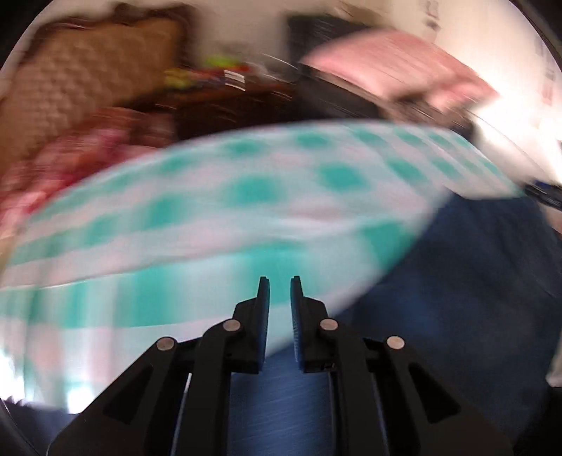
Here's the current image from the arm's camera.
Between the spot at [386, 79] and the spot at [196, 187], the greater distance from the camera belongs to the spot at [386, 79].
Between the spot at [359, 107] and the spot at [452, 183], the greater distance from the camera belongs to the spot at [359, 107].
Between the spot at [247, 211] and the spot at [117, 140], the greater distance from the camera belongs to the spot at [117, 140].
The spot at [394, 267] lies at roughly 16.7 centimetres from the camera.
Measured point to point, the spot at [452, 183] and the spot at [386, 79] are 45.2 centimetres apart.
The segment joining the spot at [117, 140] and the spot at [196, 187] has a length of 70.3 centimetres.
